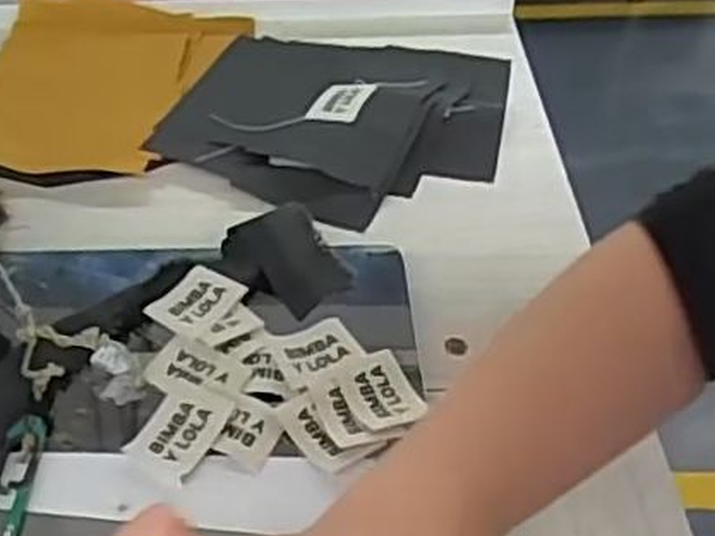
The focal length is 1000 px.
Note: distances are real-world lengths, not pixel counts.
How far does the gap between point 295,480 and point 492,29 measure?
0.462 metres

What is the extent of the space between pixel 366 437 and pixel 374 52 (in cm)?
37.2

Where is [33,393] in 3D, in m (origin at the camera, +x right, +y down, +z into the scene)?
(-0.158, 0.061, 0.469)

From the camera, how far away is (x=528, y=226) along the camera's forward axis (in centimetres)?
63.4

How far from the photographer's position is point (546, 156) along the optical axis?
677 millimetres

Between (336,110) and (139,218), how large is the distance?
0.162 metres

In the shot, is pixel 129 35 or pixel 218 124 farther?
pixel 129 35

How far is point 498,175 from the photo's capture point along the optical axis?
0.663 metres

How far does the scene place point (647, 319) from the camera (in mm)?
395

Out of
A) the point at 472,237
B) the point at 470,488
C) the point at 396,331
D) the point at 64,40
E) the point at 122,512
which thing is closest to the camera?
the point at 470,488

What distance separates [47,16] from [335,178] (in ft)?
0.865

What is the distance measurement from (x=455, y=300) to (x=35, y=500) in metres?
0.265

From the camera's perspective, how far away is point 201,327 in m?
0.515

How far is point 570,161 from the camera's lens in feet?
7.041

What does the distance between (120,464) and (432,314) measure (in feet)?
0.671

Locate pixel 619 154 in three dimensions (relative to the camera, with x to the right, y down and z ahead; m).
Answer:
(0.539, -0.237, 2.179)

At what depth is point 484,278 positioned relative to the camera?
1.974 feet

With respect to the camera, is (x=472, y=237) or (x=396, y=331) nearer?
(x=396, y=331)

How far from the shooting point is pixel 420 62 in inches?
29.40

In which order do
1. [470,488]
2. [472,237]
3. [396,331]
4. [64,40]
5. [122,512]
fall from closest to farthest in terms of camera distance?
[470,488], [122,512], [396,331], [472,237], [64,40]

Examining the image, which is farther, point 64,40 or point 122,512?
point 64,40

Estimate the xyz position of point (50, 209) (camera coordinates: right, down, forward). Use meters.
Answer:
(-0.190, -0.036, 0.599)

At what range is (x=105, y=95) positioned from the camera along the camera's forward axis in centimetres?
73.0
